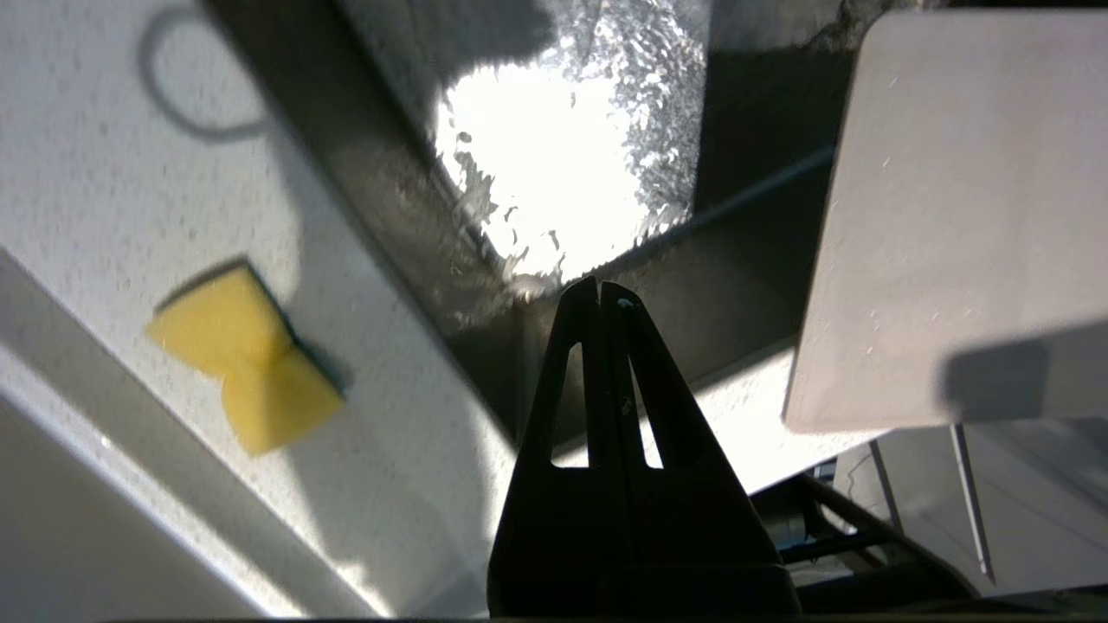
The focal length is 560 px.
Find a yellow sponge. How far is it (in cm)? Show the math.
Position in the image: (221, 330)
Endpoints: (191, 291), (296, 438)
Size in the image = √((296 - 191)² + (438 - 291)²) = 181 px
Actual size ≈ 9.6 cm
Depth = focal length · actual size / size in the image = 560 · 9.6 / 181 = 29.7 cm
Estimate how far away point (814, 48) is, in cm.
46.6
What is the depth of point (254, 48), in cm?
27.3
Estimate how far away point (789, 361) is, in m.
0.347
